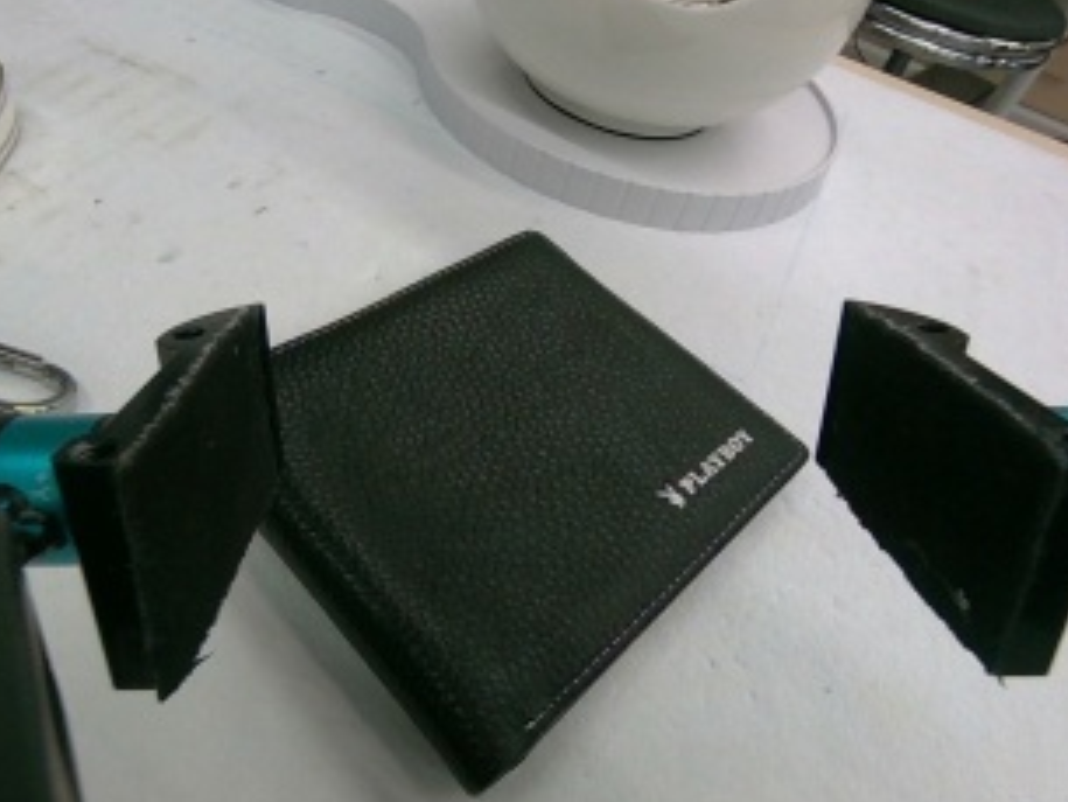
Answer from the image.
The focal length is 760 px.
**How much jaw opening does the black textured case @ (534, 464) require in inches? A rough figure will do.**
4 inches

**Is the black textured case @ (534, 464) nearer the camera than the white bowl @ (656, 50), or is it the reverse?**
the black textured case

